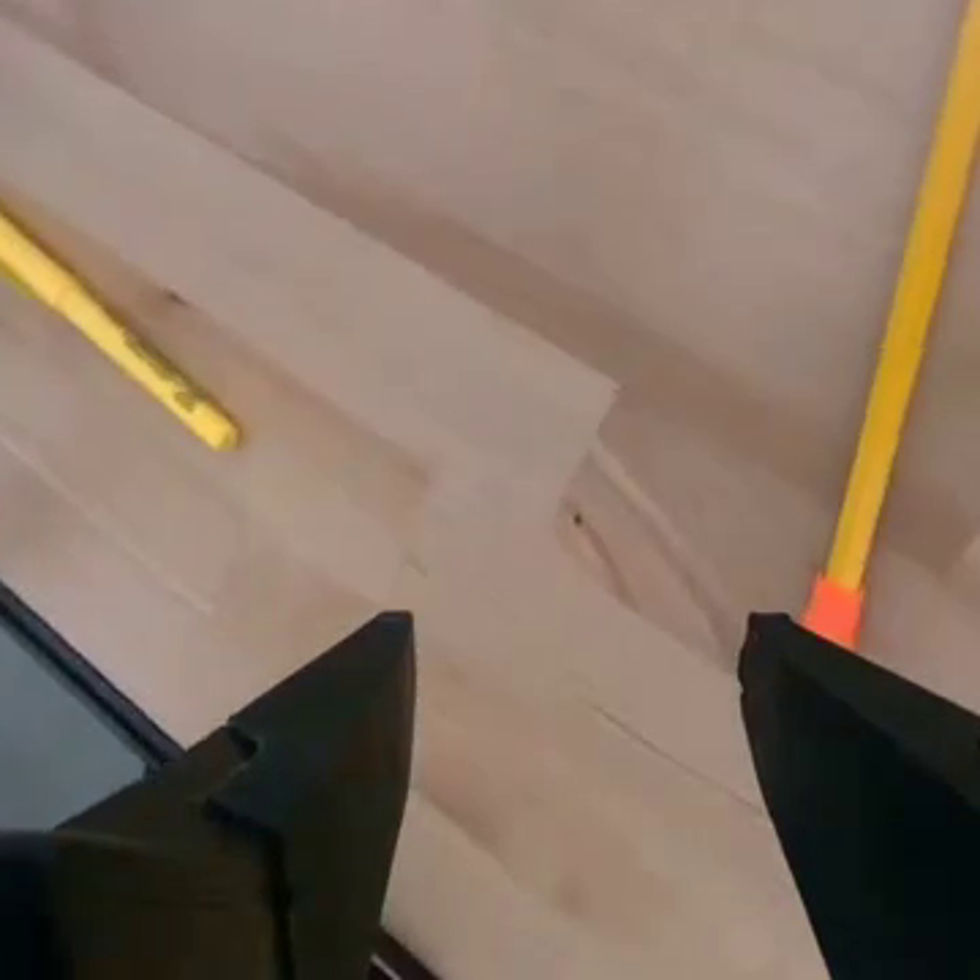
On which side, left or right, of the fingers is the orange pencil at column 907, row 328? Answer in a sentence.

For the orange pencil at column 907, row 328, it's right.

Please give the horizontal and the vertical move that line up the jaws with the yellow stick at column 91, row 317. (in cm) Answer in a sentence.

It needs 13.9 centimeters left and 1.2 centimeters up.

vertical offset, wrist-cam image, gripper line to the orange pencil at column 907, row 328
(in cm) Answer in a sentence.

That's 2.7 centimeters up, gripper frame.

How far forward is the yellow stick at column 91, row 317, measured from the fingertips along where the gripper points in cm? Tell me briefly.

17.9 centimeters or so.

